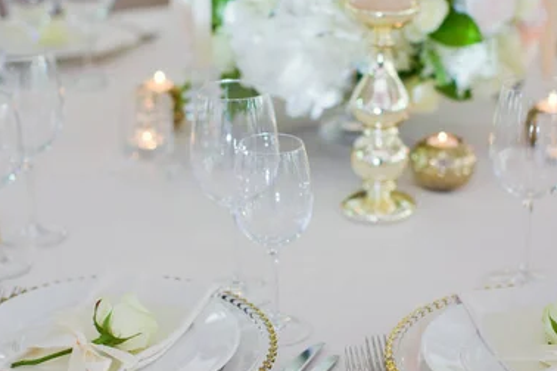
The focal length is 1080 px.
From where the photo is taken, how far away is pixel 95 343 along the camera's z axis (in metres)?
1.11

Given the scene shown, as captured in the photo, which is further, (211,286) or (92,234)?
(92,234)

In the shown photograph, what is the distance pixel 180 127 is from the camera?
1.94m

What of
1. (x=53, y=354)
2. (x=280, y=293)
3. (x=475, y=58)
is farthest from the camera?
(x=475, y=58)

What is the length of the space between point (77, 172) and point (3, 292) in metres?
0.47

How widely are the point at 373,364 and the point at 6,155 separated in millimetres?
582

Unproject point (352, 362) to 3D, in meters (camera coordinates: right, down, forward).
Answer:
(0.08, 0.19, 1.15)

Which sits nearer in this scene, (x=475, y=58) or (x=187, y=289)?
(x=187, y=289)

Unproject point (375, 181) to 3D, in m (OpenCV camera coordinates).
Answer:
(0.14, -0.01, 1.59)

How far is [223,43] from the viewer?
177 centimetres

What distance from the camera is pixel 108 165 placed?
182cm

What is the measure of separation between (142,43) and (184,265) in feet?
3.85

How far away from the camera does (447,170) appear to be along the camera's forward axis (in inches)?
64.5

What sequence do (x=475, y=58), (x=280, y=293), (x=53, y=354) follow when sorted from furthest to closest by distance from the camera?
(x=475, y=58), (x=280, y=293), (x=53, y=354)

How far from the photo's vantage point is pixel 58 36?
2330 millimetres

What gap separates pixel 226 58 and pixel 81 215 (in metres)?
0.36

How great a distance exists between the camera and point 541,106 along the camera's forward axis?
1320 millimetres

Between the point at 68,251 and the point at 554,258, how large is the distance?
26.3 inches

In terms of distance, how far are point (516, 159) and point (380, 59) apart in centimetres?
30

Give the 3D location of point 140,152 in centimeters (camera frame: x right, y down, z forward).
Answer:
(-23, -6, 182)

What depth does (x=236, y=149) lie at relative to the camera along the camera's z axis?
1.22 meters

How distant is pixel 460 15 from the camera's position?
5.43ft

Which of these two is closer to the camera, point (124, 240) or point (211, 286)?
point (211, 286)
